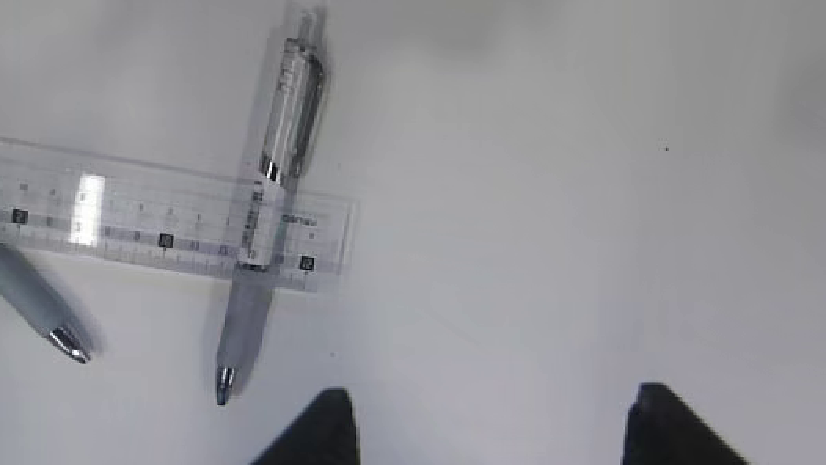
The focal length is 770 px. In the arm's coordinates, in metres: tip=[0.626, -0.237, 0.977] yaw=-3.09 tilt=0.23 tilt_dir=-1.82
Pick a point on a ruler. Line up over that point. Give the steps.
Ruler: pixel (58, 198)
Spot straight below the gripper: (447, 214)
Gap right in the image ≈ -0.138 m
Gap up in the image ≈ 0.009 m
Image right, in the arm's axes = (cos(yaw), sin(yaw)) = (cos(-3.09), sin(-3.09)) = (-0.999, -0.052)
Image up, in the arm's axes = (-sin(yaw), cos(yaw)) = (0.052, -0.999)
Move = gap right × image right + gap up × image up = -0.138 × (-0.999, -0.052) + 0.009 × (0.052, -0.999) = (0.138, -0.002) m
Target = tip + move = (0.626, -0.237) + (0.138, -0.002) = (0.764, -0.239) m
Distance to move = √(0.138² + (-0.002)²) = 0.138 m
Lined up before moving (within 0.02 m)? 0.138 ≥ 0.02, so no
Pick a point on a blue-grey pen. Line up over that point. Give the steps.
Blue-grey pen: pixel (299, 91)
Spot straight below the gripper: (447, 214)
Gap right in the image ≈ -0.053 m
Gap up in the image ≈ 0.047 m
Image right, in the arm's axes = (cos(yaw), sin(yaw)) = (cos(-3.09), sin(-3.09)) = (-0.999, -0.052)
Image up, in the arm's axes = (-sin(yaw), cos(yaw)) = (0.052, -0.999)
Move = gap right × image right + gap up × image up = -0.053 × (-0.999, -0.052) + 0.047 × (0.052, -0.999) = (0.055, -0.044) m
Target = tip + move = (0.626, -0.237) + (0.055, -0.044) = (0.681, -0.281) m
Distance to move = √(0.055² + (-0.044)²) = 0.070 m
Lined up before moving (within 0.02 m)? 0.070 ≥ 0.02, so no
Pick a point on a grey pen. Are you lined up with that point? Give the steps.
Grey pen: pixel (16, 280)
Spot straight below the gripper: (447, 214)
Gap right in the image ≈ -0.154 m
Gap up in the image ≈ -0.019 m
Image right, in the arm's axes = (cos(yaw), sin(yaw)) = (cos(-3.09), sin(-3.09)) = (-0.999, -0.052)
Image up, in the arm's axes = (-sin(yaw), cos(yaw)) = (0.052, -0.999)
Move = gap right × image right + gap up × image up = -0.154 × (-0.999, -0.052) + (-0.019) × (0.052, -0.999) = (0.153, 0.027) m
Target = tip + move = (0.626, -0.237) + (0.153, 0.027) = (0.779, -0.210) m
Distance to move = √(0.153² + 0.027²) = 0.155 m
Lined up (within 0.02 m)? 0.155 ≥ 0.02, so no
